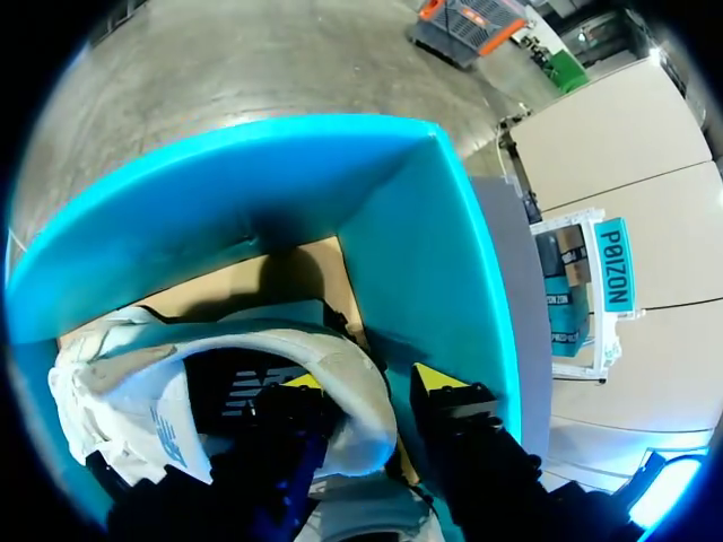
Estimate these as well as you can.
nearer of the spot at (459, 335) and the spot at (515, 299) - The spot at (459, 335)
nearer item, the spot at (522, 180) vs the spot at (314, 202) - The spot at (314, 202)
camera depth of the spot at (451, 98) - 59.6 inches
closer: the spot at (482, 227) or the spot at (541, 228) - The spot at (482, 227)
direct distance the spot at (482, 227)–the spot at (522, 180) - 86.1 inches
